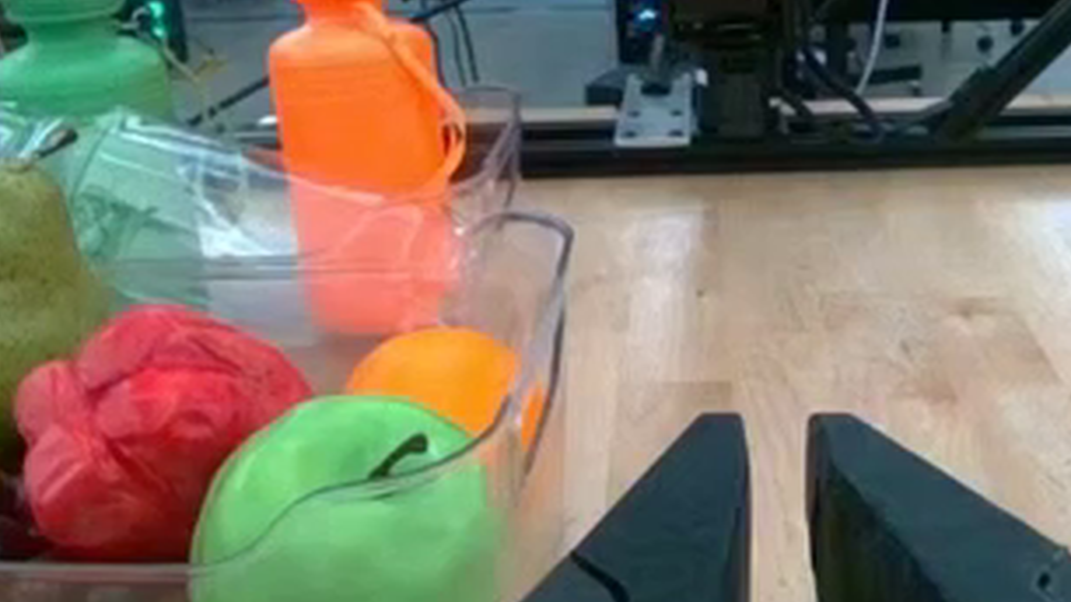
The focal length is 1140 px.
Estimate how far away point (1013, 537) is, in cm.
7.7
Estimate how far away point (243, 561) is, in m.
0.257
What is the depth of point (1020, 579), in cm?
7.0
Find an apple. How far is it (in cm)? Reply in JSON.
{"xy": [348, 579], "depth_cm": 25.9}
